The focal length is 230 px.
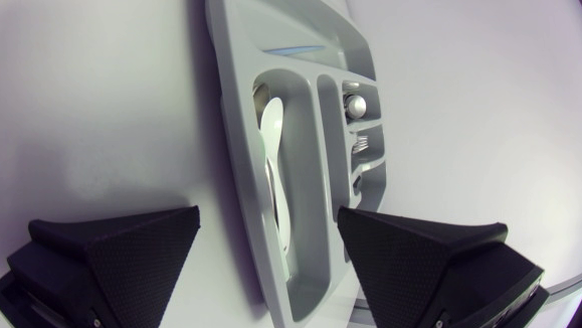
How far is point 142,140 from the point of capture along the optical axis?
0.09 m

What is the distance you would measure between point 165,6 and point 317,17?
0.597 ft

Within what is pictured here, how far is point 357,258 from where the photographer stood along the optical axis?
0.09 meters

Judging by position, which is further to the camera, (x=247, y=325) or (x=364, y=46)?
(x=364, y=46)

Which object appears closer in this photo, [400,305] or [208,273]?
[400,305]

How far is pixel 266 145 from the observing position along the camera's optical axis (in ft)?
0.50

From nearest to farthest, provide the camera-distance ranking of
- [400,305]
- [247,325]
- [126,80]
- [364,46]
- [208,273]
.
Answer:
[400,305], [126,80], [208,273], [247,325], [364,46]

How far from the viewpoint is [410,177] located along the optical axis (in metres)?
0.60

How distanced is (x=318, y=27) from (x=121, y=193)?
277mm

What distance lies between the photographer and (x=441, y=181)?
554 millimetres

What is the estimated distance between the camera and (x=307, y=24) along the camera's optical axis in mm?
235

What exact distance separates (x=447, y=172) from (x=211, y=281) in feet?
2.14

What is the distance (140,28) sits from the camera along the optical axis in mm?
80

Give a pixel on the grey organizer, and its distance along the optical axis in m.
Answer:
(230, 105), 0.103 m

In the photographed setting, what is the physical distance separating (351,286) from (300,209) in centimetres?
36.3

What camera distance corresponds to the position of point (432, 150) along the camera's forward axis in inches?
21.73

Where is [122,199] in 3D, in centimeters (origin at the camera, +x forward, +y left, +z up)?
(7.9, 7.3, -1.7)

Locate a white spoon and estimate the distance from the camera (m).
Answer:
[272,145], 0.158 m

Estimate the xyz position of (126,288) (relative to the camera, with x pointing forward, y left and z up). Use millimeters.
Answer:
(43, 43, -35)
